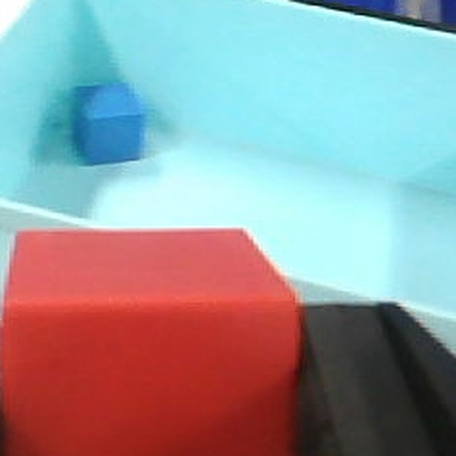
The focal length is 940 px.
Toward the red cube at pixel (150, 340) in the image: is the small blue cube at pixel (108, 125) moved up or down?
Down
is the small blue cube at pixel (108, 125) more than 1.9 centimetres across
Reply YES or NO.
YES
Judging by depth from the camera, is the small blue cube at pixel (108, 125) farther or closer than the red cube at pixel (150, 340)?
Farther
